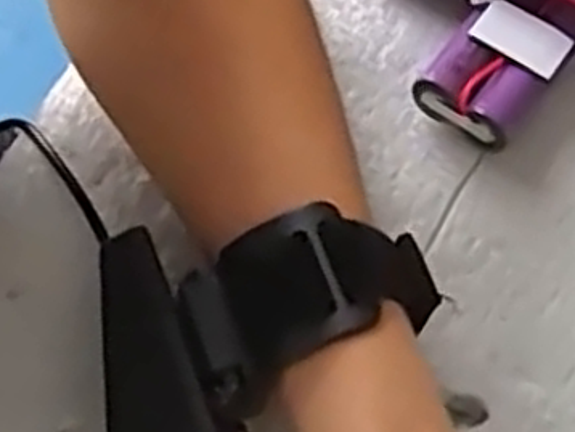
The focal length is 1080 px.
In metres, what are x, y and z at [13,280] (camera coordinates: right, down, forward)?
(-0.083, 0.019, 0.332)

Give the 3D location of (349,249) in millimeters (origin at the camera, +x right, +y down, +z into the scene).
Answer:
(16, 8, 275)

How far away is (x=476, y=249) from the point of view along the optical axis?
1.128 feet

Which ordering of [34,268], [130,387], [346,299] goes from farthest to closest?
[34,268], [130,387], [346,299]

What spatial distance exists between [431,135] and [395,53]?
0.033 metres

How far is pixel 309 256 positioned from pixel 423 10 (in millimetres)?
142

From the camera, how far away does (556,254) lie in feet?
1.131

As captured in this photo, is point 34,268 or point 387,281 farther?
point 34,268

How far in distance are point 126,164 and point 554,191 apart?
0.460ft

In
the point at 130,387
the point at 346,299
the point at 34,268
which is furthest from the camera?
the point at 34,268

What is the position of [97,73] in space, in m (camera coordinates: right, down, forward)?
(-0.060, -0.045, 0.339)

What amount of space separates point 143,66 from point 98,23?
0.085 feet

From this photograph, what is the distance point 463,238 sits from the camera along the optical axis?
34.5cm

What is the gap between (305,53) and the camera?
31.8 centimetres

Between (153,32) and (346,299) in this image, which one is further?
(153,32)

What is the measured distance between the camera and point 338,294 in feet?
0.882

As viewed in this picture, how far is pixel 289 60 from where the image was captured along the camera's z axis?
0.313m

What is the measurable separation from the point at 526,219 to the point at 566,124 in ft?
0.130

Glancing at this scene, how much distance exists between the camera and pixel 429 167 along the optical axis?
355 millimetres

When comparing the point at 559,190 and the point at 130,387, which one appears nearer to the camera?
the point at 130,387

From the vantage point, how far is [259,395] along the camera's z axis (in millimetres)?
289

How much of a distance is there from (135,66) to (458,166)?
0.361 feet

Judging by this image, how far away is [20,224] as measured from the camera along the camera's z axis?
341mm
